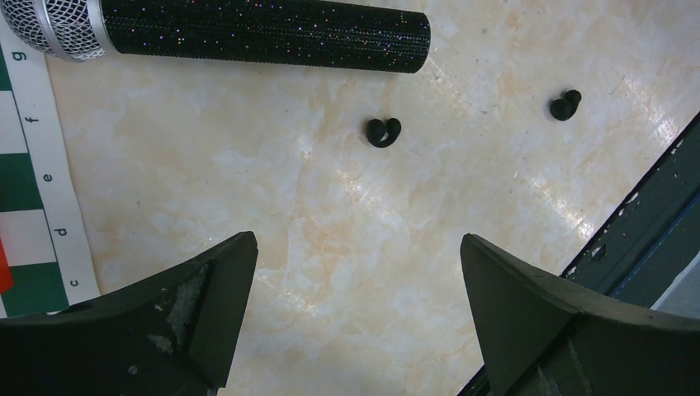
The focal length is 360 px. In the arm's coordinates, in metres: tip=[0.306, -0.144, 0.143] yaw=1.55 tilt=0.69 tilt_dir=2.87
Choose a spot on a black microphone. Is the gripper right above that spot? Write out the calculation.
Black microphone: pixel (292, 32)
Spot straight below the gripper: (322, 190)
Error right in the image ≈ -0.020 m
Error up in the image ≈ 0.103 m
Image right, in the arm's axes = (cos(yaw), sin(yaw)) = (cos(1.55), sin(1.55)) = (0.021, 1.000)
Image up, in the arm's axes = (-sin(yaw), cos(yaw)) = (-1.000, 0.021)
Move = error right × image right + error up × image up = -0.020 × (0.021, 1.000) + 0.103 × (-1.000, 0.021) = (-0.103, -0.018) m
Target = tip + move = (0.306, -0.144) + (-0.103, -0.018) = (0.203, -0.162) m
Distance to move = √((-0.103)² + (-0.018)²) = 0.105 m
Lined up (within 0.02 m)? 0.105 ≥ 0.02, so no
